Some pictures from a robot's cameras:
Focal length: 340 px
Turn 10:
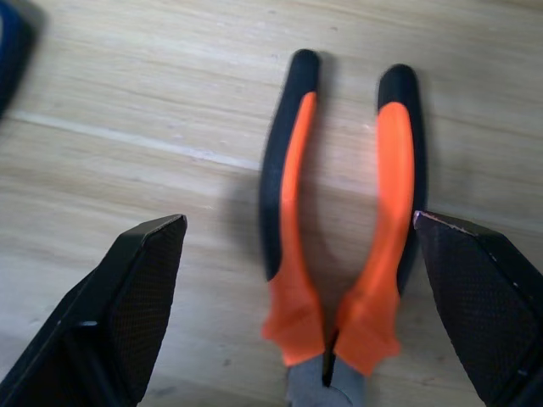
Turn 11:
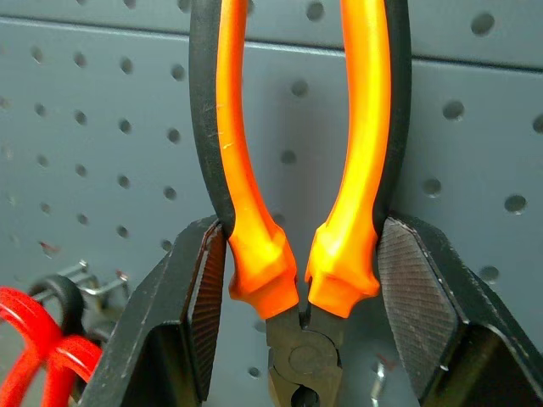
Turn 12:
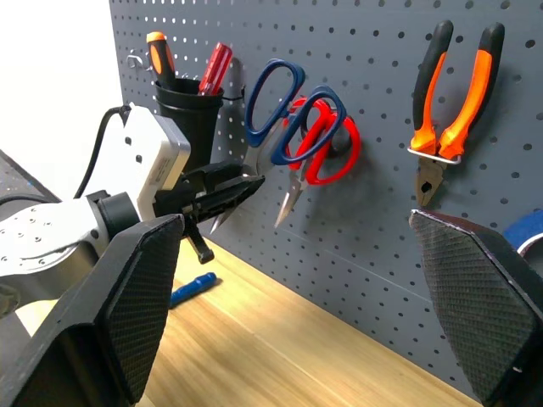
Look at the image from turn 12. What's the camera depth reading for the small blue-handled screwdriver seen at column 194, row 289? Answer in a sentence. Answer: That's 48.9 cm.
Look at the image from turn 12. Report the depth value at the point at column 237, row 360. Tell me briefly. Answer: Maybe 39.5 cm.
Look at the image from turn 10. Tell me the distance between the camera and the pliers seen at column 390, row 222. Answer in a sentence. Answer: It's 11.2 cm away.
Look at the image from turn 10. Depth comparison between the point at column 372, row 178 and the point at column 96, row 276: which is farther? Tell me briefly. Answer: The point at column 372, row 178, I'd say.
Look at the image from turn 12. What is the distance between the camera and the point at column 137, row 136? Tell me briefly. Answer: Roughly 22.3 cm.
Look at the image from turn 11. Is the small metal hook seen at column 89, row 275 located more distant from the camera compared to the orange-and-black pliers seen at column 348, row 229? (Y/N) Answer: Y
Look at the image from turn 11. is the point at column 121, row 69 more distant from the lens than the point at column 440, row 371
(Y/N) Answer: Y
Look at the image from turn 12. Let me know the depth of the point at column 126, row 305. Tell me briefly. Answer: Somewhere near 6.6 cm.
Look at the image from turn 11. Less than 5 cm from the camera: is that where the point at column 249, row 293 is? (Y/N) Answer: N
